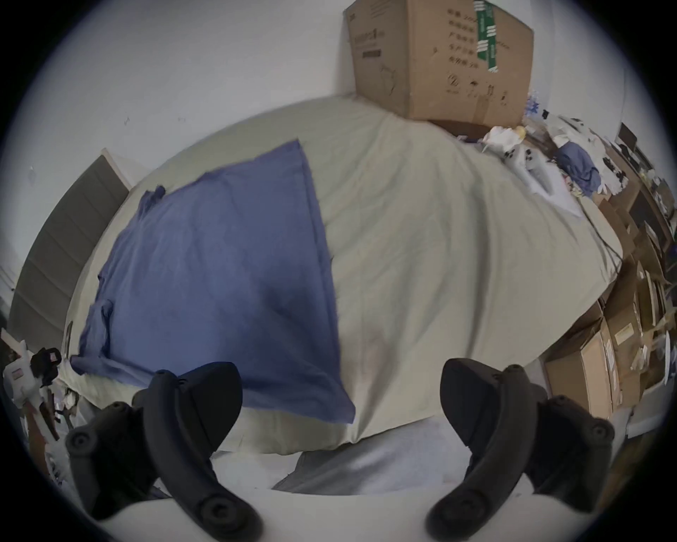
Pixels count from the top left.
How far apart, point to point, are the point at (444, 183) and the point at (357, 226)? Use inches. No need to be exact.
The point at (444, 183) and the point at (357, 226) sit about 7 in from each other.
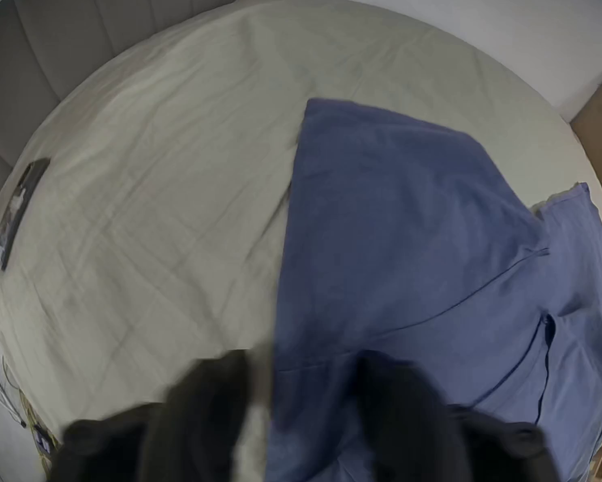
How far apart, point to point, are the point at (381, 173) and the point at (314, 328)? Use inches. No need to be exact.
The point at (381, 173) and the point at (314, 328) sit about 5 in from each other.
